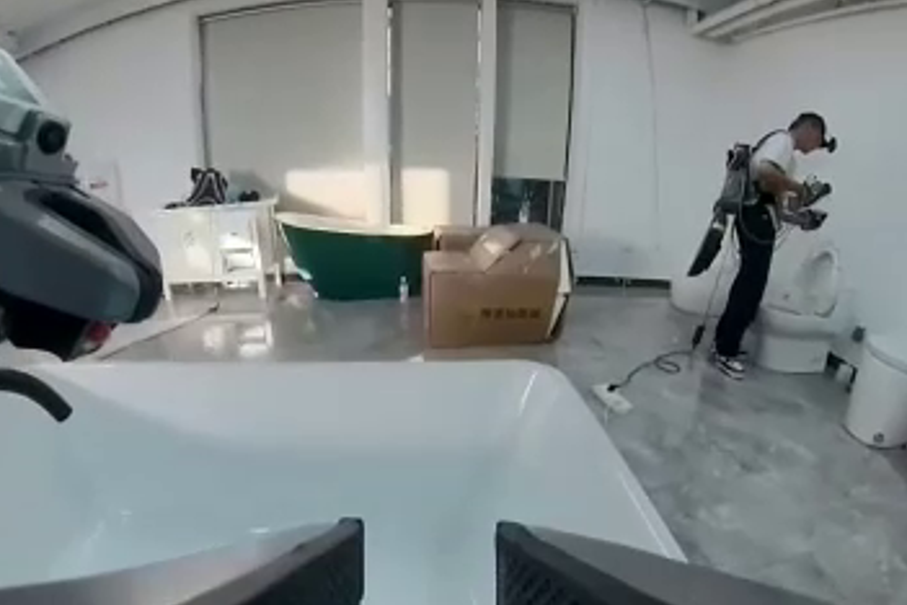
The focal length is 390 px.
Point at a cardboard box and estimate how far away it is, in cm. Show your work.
Pixel: (500, 288)
Endpoints: (424, 289), (569, 283)
Span in the image = sqrt((569 - 424)^2 + (289 - 283)^2) = 145 px
Physical span: about 84.3 cm
Distance = focal length * physical span / span in the image = 390 * 84.3 / 145 = 226.7 cm
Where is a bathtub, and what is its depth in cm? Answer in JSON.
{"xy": [171, 461], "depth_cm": 87.3}
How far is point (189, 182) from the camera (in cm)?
326.7
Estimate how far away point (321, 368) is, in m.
0.89
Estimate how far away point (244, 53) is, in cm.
290.5
